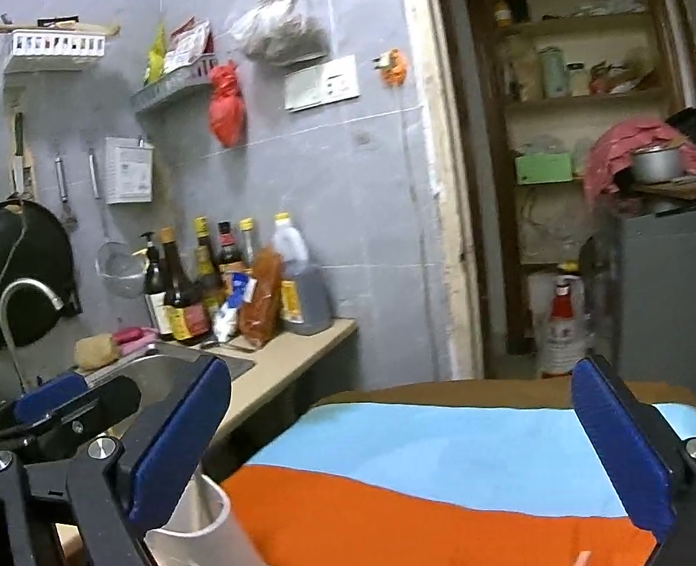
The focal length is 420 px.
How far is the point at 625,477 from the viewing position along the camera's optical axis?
0.071 m

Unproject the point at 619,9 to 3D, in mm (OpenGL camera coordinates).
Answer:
(1203, 1222, -1283)

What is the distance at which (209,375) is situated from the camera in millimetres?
102

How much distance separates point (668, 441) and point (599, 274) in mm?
1566

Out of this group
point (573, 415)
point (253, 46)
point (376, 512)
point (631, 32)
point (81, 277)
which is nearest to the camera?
point (376, 512)

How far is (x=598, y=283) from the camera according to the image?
139.8cm

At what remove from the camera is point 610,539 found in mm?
262

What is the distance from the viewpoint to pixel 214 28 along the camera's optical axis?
880 millimetres

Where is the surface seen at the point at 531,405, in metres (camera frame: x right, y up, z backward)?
(0.218, -0.154, -0.460)

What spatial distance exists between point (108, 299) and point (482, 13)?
6.285ft

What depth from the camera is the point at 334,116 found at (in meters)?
0.796

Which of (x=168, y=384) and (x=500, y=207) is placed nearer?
(x=168, y=384)

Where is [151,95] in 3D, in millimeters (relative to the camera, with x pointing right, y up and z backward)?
(-512, 452, -895)

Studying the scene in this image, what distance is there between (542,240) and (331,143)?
144.0cm

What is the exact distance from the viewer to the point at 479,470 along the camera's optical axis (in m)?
0.399

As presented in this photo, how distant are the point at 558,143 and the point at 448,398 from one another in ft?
5.533

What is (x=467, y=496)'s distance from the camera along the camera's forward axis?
0.371 m

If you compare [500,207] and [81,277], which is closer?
[81,277]

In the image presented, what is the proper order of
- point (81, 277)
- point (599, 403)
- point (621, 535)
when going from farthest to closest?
point (81, 277) → point (621, 535) → point (599, 403)

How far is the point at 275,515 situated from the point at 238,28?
2.798 ft

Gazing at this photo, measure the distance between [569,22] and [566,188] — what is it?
810mm

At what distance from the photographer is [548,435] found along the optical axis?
0.407 m

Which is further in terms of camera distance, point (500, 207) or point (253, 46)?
point (500, 207)
